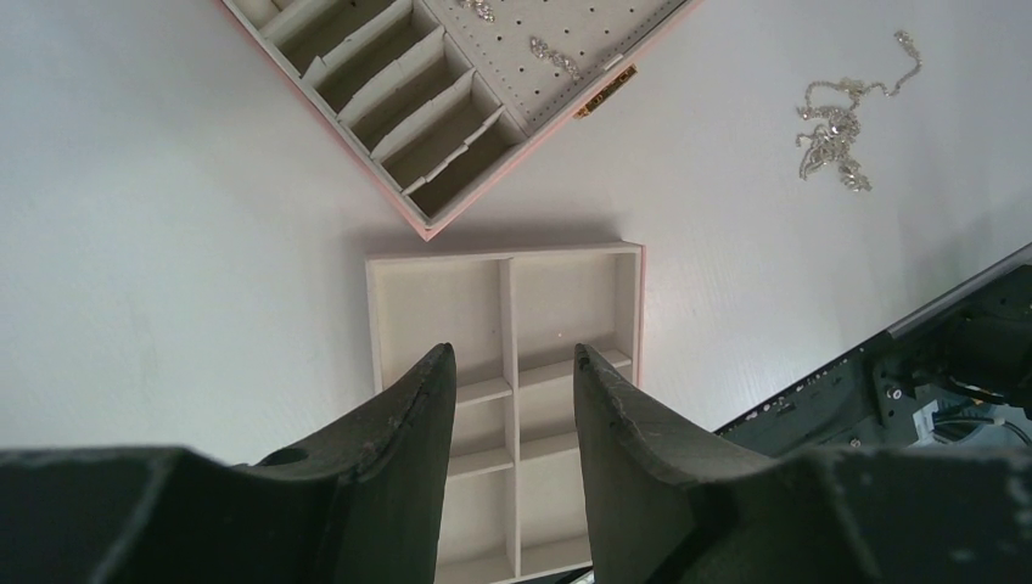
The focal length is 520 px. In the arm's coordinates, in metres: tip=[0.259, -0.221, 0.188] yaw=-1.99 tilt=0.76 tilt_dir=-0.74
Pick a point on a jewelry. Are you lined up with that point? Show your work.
Jewelry: pixel (539, 48)
Spot straight below the gripper: (430, 277)
Gap right in the picture ≈ 0.042 m
Gap up in the picture ≈ 0.113 m
Picture right, in the arm's axes = (cos(yaw), sin(yaw)) = (cos(-1.99), sin(-1.99)) = (-0.407, -0.913)
Picture up, in the arm's axes = (-sin(yaw), cos(yaw)) = (0.913, -0.407)
Move = gap right × picture right + gap up × picture up = 0.042 × (-0.407, -0.913) + 0.113 × (0.913, -0.407) = (0.086, -0.084) m
Target = tip + move = (0.259, -0.221) + (0.086, -0.084) = (0.345, -0.305) m
Length of the move = √(0.086² + (-0.084)²) = 0.120 m
Lined up (within 0.02 m)? 0.120 ≥ 0.02, so no
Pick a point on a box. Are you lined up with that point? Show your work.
Box: pixel (427, 84)
Spot straight below the gripper: (430, 277)
Gap right in the picture ≈ -0.007 m
Gap up in the picture ≈ 0.097 m
Picture right, in the arm's axes = (cos(yaw), sin(yaw)) = (cos(-1.99), sin(-1.99)) = (-0.407, -0.913)
Picture up, in the arm's axes = (-sin(yaw), cos(yaw)) = (0.913, -0.407)
Move = gap right × picture right + gap up × picture up = -0.007 × (-0.407, -0.913) + 0.097 × (0.913, -0.407) = (0.091, -0.033) m
Target = tip + move = (0.259, -0.221) + (0.091, -0.033) = (0.350, -0.254) m
Length of the move = √(0.091² + (-0.033)²) = 0.097 m
Lined up (within 0.02 m)? 0.097 ≥ 0.02, so no
